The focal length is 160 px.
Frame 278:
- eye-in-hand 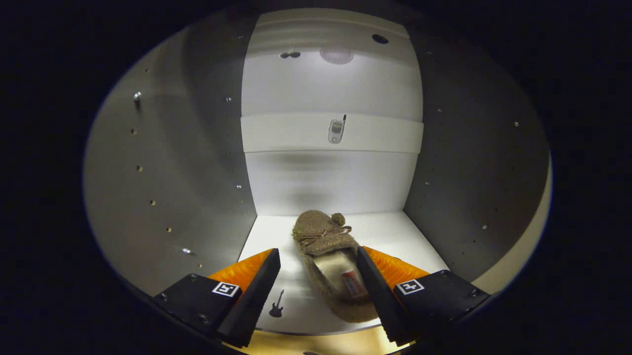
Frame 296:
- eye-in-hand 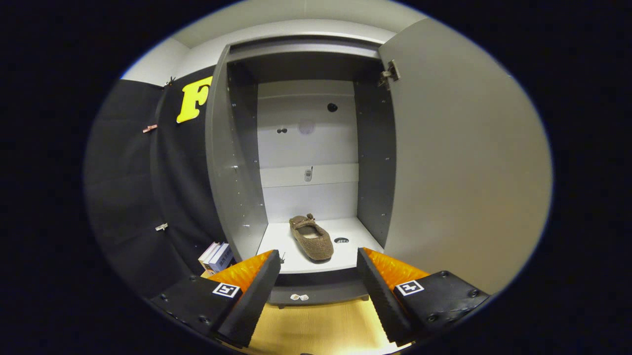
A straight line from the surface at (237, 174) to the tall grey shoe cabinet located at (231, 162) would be 40 mm long.
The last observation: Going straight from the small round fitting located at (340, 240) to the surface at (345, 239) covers 17 mm.
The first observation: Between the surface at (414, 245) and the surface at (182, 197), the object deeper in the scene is the surface at (414, 245).
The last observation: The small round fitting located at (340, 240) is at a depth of 439 mm.
